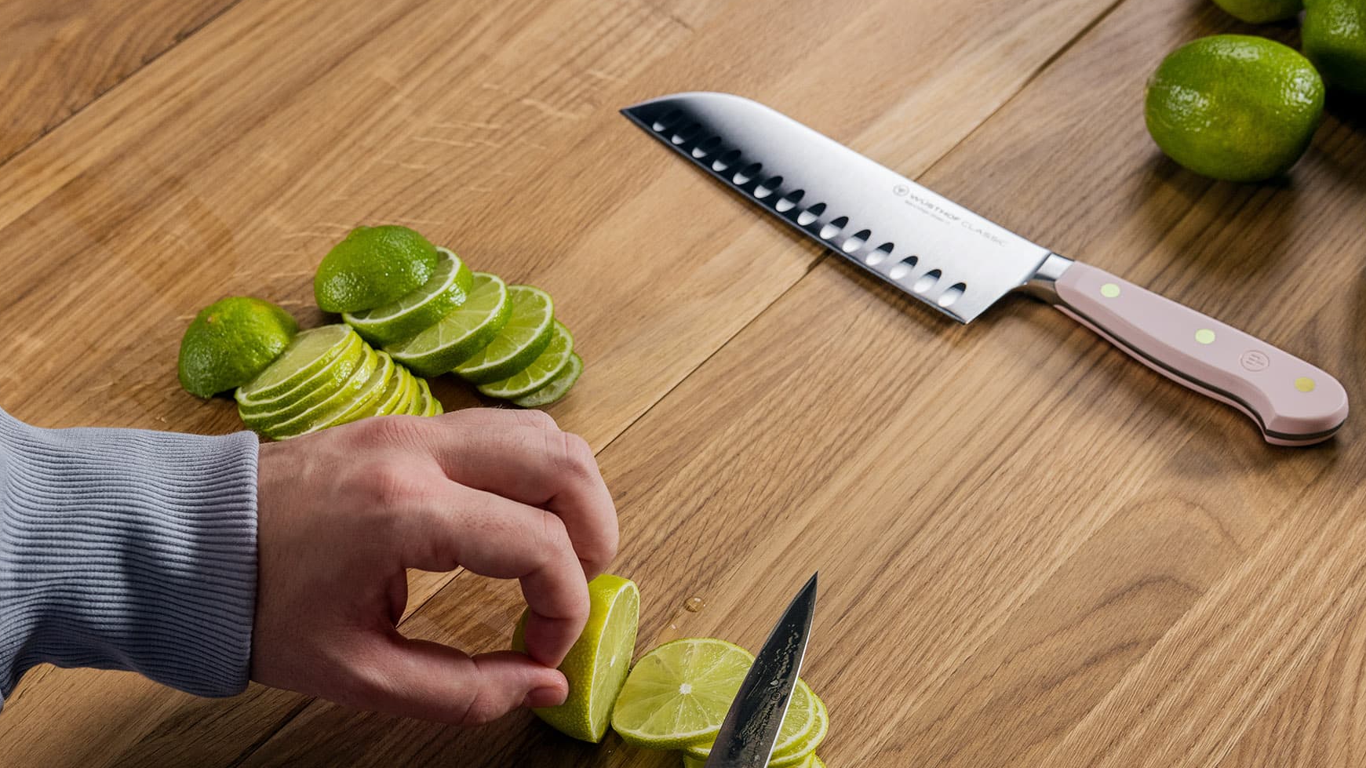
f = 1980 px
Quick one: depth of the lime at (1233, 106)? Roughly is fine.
69 cm
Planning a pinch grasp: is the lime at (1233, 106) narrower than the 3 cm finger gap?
No
